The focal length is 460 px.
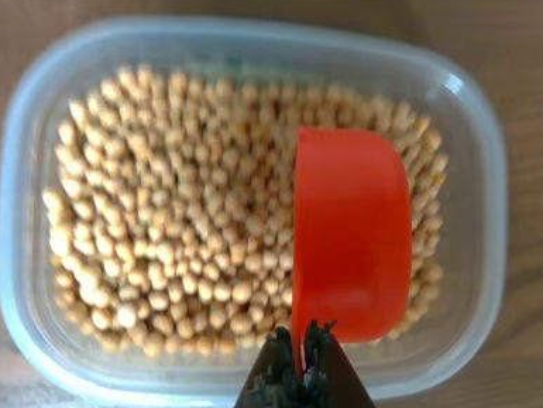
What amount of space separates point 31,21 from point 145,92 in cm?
9.0

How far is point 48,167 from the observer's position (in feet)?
0.46

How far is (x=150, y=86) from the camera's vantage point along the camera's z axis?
153 mm

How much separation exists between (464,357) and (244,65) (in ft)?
0.41

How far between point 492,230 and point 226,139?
0.10 meters

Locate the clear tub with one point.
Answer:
[20,171]

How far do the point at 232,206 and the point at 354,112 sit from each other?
0.188 feet

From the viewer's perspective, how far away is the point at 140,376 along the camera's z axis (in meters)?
0.14

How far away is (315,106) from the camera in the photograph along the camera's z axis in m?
0.17

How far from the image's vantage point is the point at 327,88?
0.17 m

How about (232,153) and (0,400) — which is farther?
(0,400)

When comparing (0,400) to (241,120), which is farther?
(0,400)

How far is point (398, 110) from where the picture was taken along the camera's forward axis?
0.566ft

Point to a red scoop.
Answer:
(351,235)

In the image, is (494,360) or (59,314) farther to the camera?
(494,360)

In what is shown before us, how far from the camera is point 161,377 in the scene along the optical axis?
14.1 cm

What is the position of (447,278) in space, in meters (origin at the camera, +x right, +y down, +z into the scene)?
(0.066, 0.028, 0.168)

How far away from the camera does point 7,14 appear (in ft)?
0.65

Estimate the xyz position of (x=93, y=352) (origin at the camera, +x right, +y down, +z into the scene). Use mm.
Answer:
(-55, 46, 142)
